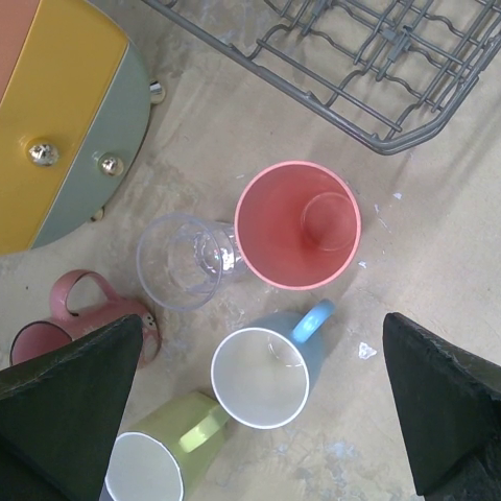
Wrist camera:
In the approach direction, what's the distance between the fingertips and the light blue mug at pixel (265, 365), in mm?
The gripper's remaining advance to be level with the light blue mug at pixel (265, 365) is 115 millimetres.

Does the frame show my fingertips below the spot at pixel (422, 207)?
Yes.

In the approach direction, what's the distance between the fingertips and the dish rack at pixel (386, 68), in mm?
The gripper's remaining advance to be level with the dish rack at pixel (386, 68) is 280 millimetres.

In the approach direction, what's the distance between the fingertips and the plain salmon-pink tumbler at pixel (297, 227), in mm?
The gripper's remaining advance to be level with the plain salmon-pink tumbler at pixel (297, 227) is 200 millimetres.

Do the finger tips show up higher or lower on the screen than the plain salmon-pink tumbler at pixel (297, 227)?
In the 2D image, the finger tips appear lower than the plain salmon-pink tumbler at pixel (297, 227).

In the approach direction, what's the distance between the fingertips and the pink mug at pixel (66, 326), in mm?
The gripper's remaining advance to be level with the pink mug at pixel (66, 326) is 114 millimetres.

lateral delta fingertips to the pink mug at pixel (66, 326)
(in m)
The sideways correction needed to align the end effector with the pink mug at pixel (66, 326) is 0.18 metres left.

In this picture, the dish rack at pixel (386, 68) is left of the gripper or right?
The side of the gripper that the dish rack at pixel (386, 68) is on is the right.

